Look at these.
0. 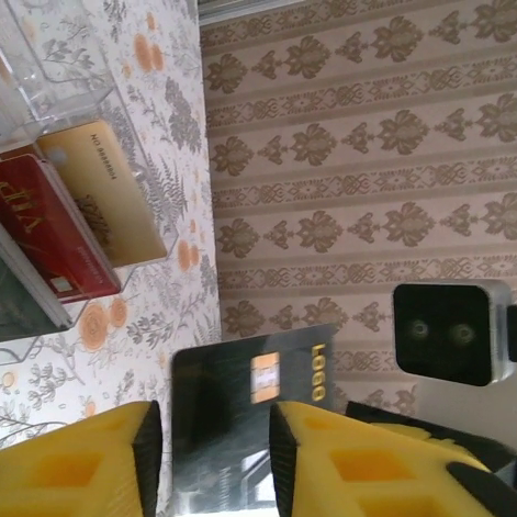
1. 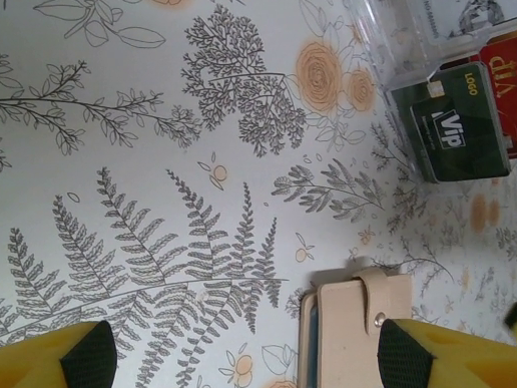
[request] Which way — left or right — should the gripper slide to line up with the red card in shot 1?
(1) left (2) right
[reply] 2
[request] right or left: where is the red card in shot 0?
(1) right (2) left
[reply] 2
